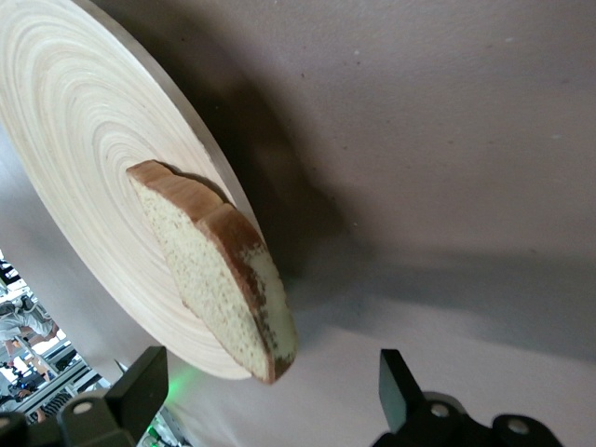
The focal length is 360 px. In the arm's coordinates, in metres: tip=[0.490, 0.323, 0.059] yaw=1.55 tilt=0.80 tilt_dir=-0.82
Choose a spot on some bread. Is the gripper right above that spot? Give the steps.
Bread: pixel (220, 263)
Going straight down, the gripper lands at: (276, 356)
Gap right in the picture ≈ -0.028 m
Gap up in the picture ≈ 0.041 m
Picture right, in the arm's axes = (cos(yaw), sin(yaw)) = (cos(1.55), sin(1.55)) = (0.021, 1.000)
Picture up, in the arm's axes = (-sin(yaw), cos(yaw)) = (-1.000, 0.021)
Move = gap right × picture right + gap up × picture up = -0.028 × (0.021, 1.000) + 0.041 × (-1.000, 0.021) = (-0.042, -0.027) m
Target = tip + move = (0.490, 0.323) + (-0.042, -0.027) = (0.448, 0.296) m
Length of the move = √((-0.042)² + (-0.027)²) = 0.050 m
Lined up (within 0.02 m)? 0.050 ≥ 0.02, so no
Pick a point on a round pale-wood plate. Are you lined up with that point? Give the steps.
Round pale-wood plate: pixel (91, 107)
Going straight down, the gripper lands at: (276, 356)
Gap right in the picture ≈ -0.191 m
Gap up in the picture ≈ 0.065 m
Picture right, in the arm's axes = (cos(yaw), sin(yaw)) = (cos(1.55), sin(1.55)) = (0.021, 1.000)
Picture up, in the arm's axes = (-sin(yaw), cos(yaw)) = (-1.000, 0.021)
Move = gap right × picture right + gap up × picture up = -0.191 × (0.021, 1.000) + 0.065 × (-1.000, 0.021) = (-0.069, -0.190) m
Target = tip + move = (0.490, 0.323) + (-0.069, -0.190) = (0.421, 0.133) m
Length of the move = √((-0.069)² + (-0.190)²) = 0.202 m
Lined up (within 0.02 m)? 0.202 ≥ 0.02, so no
